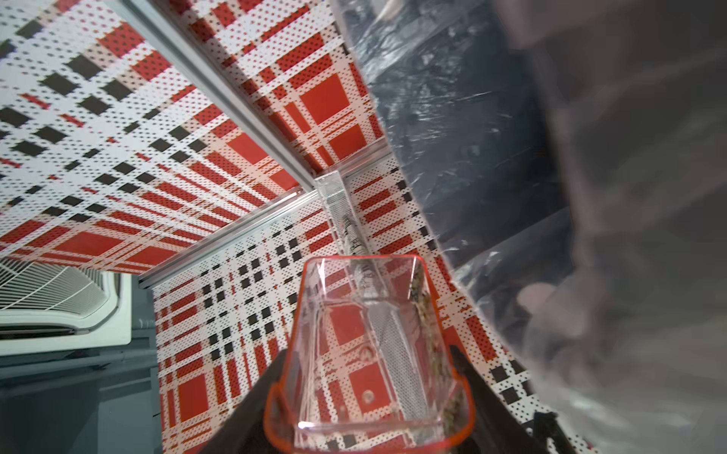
The distance between the lens and the spot at pixel x=85, y=193 is 39.6 centimeters.
In this image, the depth of the spot at pixel x=189, y=236 is roughly 59.6 centimeters.
Seen from the camera, the spot at pixel x=76, y=263 lies at a depth of 52.0 centimeters.
Looking through the camera, the spot at pixel x=128, y=137 is about 35.4 centimeters away.
The real-world distance between the spot at pixel x=85, y=193 and the spot at pixel x=195, y=411 is approximately 44.1 centimeters.
The distance separating the spot at pixel x=76, y=263 and the spot at pixel x=367, y=402 is roughly 73.8 centimeters.
